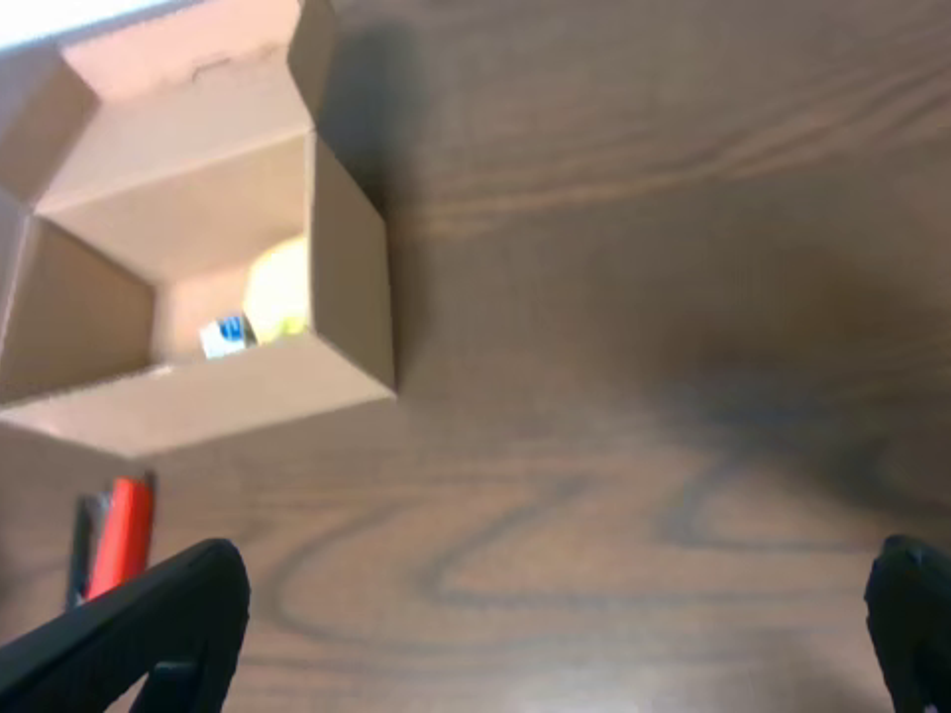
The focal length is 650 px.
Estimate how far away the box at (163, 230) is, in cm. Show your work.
Physical size ≈ 20.2 cm
Endpoints: (14, 264), (356, 186)
Apparent size = √((356 - 14)² + (264 - 186)²) = 351 px
Depth = focal length × physical size / apparent size = 650 × 20.2 / 351 = 37.4 cm
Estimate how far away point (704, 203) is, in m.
0.409
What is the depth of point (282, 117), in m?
0.379
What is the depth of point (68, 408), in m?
0.340
